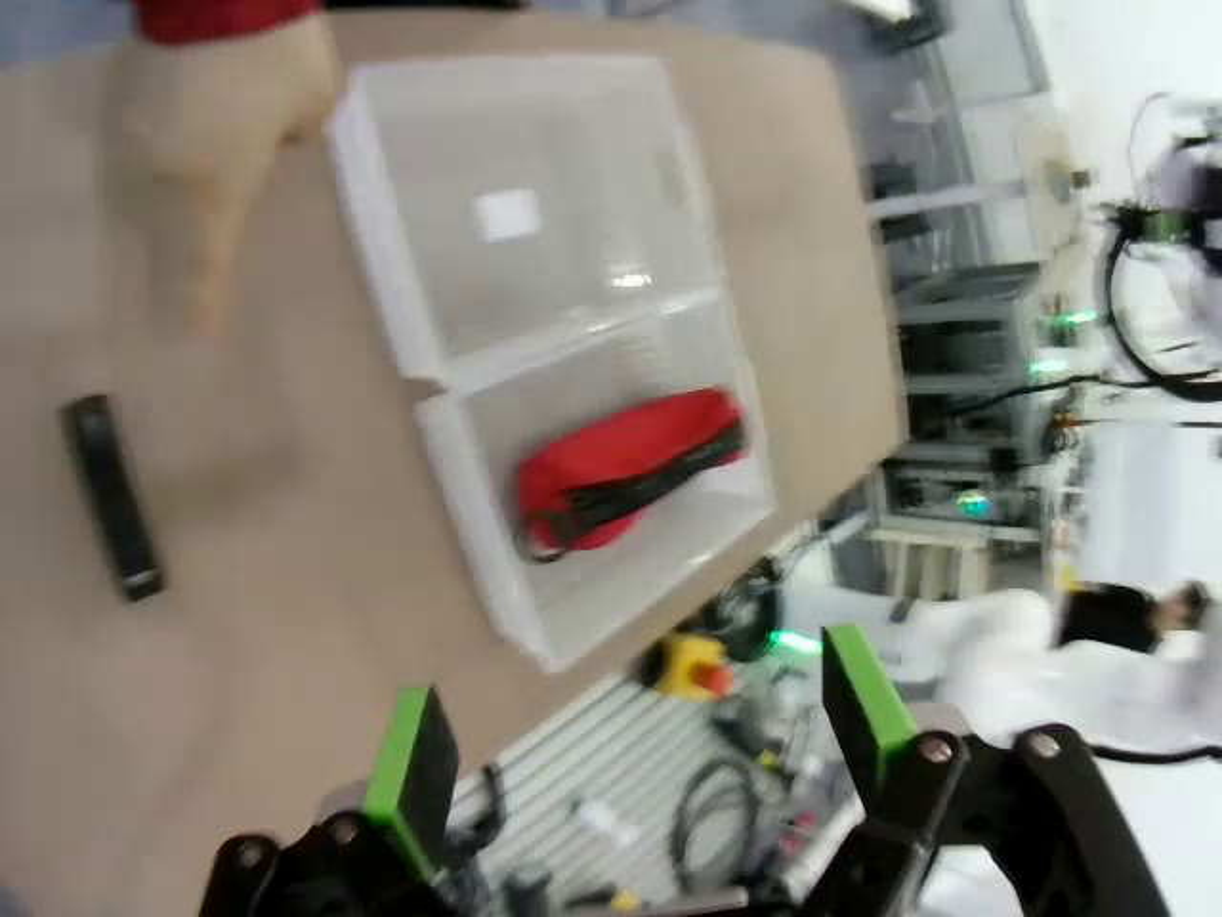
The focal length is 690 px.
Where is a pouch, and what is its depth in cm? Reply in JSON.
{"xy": [631, 469], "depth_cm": 53.8}
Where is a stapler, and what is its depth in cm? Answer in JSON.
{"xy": [109, 495], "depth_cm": 31.1}
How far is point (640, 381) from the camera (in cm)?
65.2
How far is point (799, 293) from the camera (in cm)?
81.6
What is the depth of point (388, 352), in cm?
46.4
